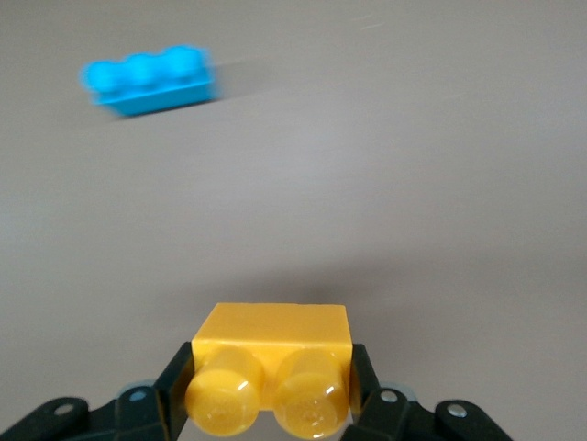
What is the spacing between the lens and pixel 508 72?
0.34 meters

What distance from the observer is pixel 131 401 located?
0.11 m

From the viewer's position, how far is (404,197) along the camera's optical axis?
34.3cm

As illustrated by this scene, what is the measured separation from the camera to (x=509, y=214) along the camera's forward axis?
0.34 metres

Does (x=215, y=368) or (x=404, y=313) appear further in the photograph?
(x=404, y=313)

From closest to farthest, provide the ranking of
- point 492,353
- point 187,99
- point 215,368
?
point 215,368 < point 187,99 < point 492,353

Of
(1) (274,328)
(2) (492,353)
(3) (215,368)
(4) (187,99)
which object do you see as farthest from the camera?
(2) (492,353)

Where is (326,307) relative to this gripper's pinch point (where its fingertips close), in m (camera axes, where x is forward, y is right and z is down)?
(0.006, 0.025, -0.023)

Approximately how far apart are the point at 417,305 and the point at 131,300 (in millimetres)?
279

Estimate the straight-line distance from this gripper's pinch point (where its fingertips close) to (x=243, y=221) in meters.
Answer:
0.20

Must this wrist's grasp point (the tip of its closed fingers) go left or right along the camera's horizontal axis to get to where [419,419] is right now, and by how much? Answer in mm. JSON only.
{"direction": "right", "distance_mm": 48}

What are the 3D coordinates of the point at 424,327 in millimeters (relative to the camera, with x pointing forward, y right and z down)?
(347, 125, 101)

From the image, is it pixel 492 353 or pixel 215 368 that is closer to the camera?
pixel 215 368

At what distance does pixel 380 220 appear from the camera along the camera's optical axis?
0.34 meters

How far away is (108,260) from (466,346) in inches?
14.18

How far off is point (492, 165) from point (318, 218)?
0.578 feet

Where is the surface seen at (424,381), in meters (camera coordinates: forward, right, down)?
(0.349, 0.126, 0.155)

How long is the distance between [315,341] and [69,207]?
311 millimetres

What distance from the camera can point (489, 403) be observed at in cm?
35.0

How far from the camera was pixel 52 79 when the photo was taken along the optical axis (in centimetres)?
33.7

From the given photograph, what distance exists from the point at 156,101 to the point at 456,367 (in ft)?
1.25

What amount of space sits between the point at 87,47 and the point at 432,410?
486mm

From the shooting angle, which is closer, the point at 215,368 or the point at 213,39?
the point at 215,368

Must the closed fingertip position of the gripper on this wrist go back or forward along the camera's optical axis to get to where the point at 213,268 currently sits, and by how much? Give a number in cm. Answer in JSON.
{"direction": "forward", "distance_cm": 18.0}

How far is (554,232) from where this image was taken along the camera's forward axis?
1.129 ft

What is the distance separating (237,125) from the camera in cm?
34.0

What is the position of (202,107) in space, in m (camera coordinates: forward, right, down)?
(0.339, -0.090, -0.112)
